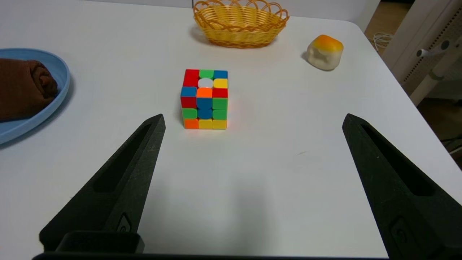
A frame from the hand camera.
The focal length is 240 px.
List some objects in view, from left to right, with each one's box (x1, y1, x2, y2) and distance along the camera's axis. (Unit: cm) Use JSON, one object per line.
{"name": "blue plate", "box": [0, 48, 70, 144], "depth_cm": 26.0}
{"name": "brown cloth", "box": [0, 58, 58, 122], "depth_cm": 27.5}
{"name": "colorful rubik's cube", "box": [180, 69, 228, 129], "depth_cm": 27.6}
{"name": "yellow wicker basket", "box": [193, 0, 289, 48], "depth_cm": 48.7}
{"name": "orange and white toy", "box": [306, 35, 344, 70], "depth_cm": 40.4}
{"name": "white cable", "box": [368, 32, 394, 51], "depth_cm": 222.3}

